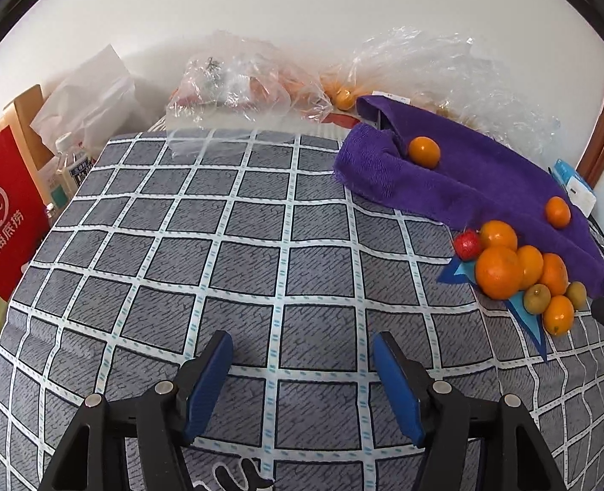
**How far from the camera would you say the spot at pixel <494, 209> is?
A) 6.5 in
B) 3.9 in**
A

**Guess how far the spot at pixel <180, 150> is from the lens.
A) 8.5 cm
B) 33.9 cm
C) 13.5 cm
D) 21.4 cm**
D

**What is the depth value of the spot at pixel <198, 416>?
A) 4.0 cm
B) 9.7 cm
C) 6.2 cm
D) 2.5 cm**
C

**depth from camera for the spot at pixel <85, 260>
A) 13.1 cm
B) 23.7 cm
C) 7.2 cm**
A

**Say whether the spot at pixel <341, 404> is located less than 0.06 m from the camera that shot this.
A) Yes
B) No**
B

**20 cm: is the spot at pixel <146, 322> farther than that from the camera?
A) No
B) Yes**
A

